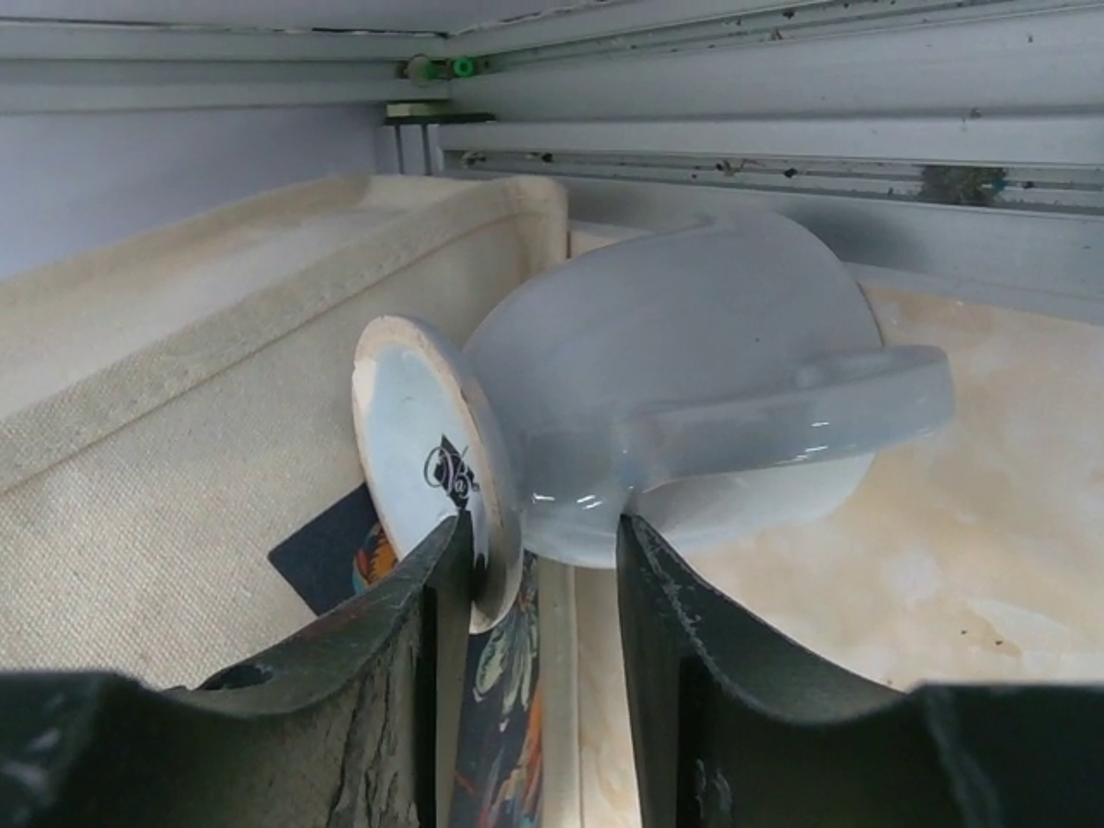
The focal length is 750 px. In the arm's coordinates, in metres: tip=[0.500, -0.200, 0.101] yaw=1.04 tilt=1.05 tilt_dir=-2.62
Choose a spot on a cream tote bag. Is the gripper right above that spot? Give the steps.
Cream tote bag: pixel (95, 413)
Where the gripper would land: (546, 521)
Error right in the picture ≈ -0.070 m
Error up in the picture ≈ 0.015 m
Picture right, in the arm's axes = (cos(yaw), sin(yaw)) = (cos(1.04), sin(1.04)) = (0.506, 0.862)
Picture up, in the arm's axes = (-sin(yaw), cos(yaw)) = (-0.862, 0.506)
Move = error right × picture right + error up × picture up = -0.070 × (0.506, 0.862) + 0.015 × (-0.862, 0.506) = (-0.048, -0.053) m
Target = tip + move = (0.500, -0.200) + (-0.048, -0.053) = (0.452, -0.253) m
Length of the move = √((-0.048)² + (-0.053)²) = 0.072 m
Lined up (within 0.02 m)? 0.072 ≥ 0.02, so no
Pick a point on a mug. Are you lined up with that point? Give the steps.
Mug: pixel (675, 388)
Where the gripper would land: (546, 521)
Error right in the picture ≈ 0.009 m
Error up in the picture ≈ 0.026 m
Picture right, in the arm's axes = (cos(yaw), sin(yaw)) = (cos(1.04), sin(1.04)) = (0.506, 0.862)
Picture up, in the arm's axes = (-sin(yaw), cos(yaw)) = (-0.862, 0.506)
Move = error right × picture right + error up × picture up = 0.009 × (0.506, 0.862) + 0.026 × (-0.862, 0.506) = (-0.018, 0.021) m
Target = tip + move = (0.500, -0.200) + (-0.018, 0.021) = (0.482, -0.179) m
Length of the move = √((-0.018)² + 0.021²) = 0.028 m
Lined up (within 0.02 m)? 0.028 ≥ 0.02, so no
